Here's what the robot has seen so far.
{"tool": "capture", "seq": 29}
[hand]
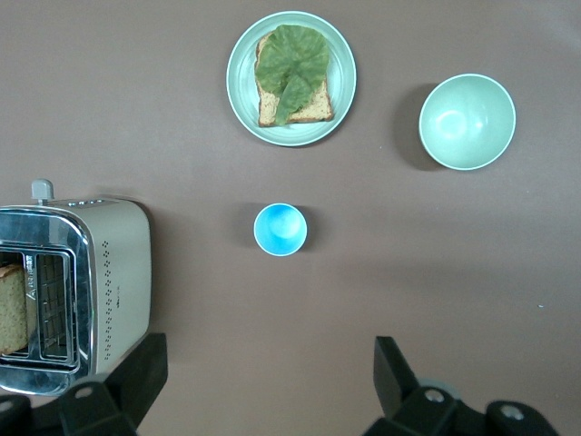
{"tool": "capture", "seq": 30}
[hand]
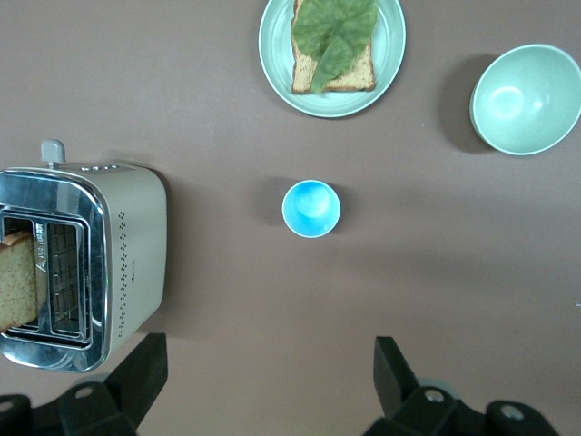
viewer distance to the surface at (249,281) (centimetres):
58.2
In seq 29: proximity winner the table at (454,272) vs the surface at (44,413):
surface at (44,413)
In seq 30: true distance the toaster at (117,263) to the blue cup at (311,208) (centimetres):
28.1
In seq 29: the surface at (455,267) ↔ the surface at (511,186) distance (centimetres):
15.6
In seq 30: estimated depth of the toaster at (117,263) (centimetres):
42.4
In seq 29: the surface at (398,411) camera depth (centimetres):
9.9
